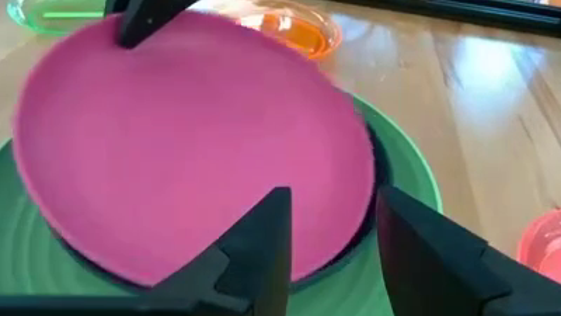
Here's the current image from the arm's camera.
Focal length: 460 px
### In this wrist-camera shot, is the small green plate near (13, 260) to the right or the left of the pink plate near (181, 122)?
left

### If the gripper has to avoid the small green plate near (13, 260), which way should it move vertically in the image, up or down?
up

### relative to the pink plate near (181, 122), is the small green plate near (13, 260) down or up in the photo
down

